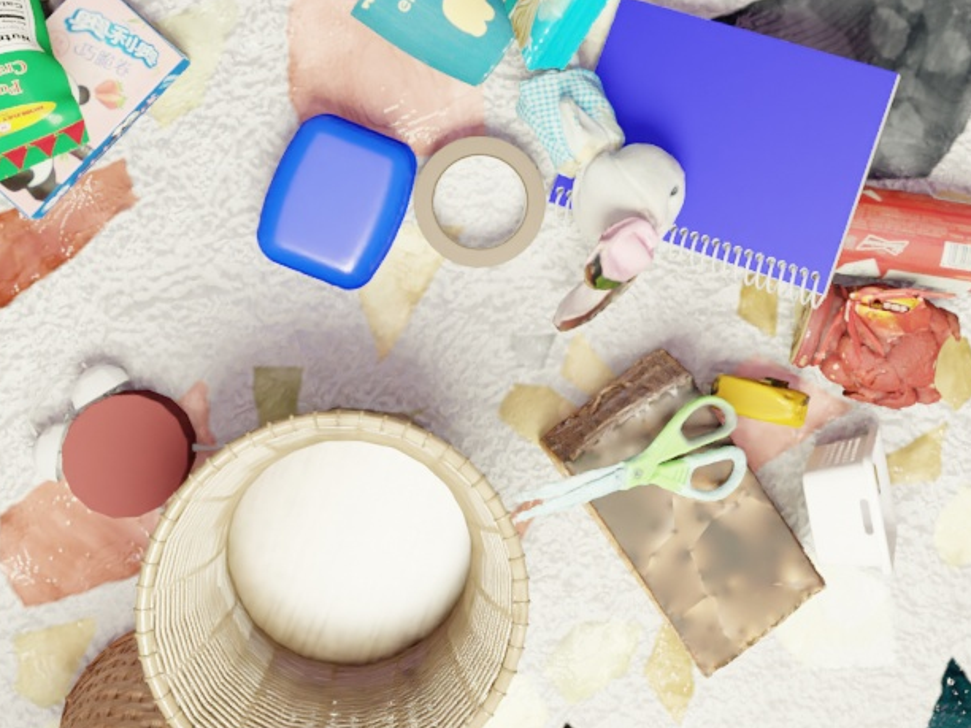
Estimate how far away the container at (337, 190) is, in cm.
101.8
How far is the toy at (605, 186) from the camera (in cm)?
100.6
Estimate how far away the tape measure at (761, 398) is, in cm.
104.5
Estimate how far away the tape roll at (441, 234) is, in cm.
104.3
